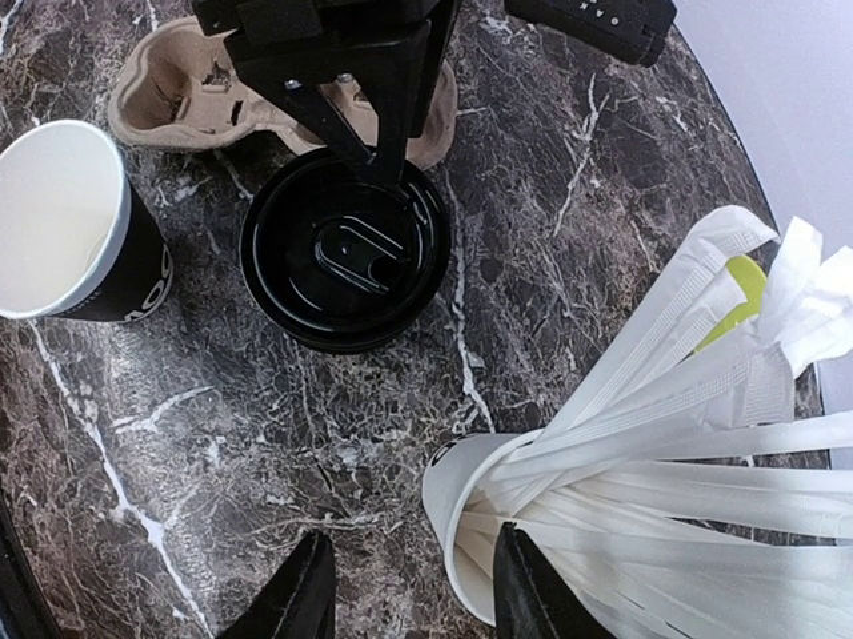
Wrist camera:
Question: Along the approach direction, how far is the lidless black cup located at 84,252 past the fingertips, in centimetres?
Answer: 8.1cm

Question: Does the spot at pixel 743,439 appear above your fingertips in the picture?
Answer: yep

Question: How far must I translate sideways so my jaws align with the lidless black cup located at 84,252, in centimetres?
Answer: left: 13.0cm

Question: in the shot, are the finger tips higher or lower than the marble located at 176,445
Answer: lower

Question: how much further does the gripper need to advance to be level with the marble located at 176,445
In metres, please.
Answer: 0.121m

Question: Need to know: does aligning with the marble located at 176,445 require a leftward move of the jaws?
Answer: yep

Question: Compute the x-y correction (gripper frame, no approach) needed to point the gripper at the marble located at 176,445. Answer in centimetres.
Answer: left: 14.1cm, then down: 8.2cm

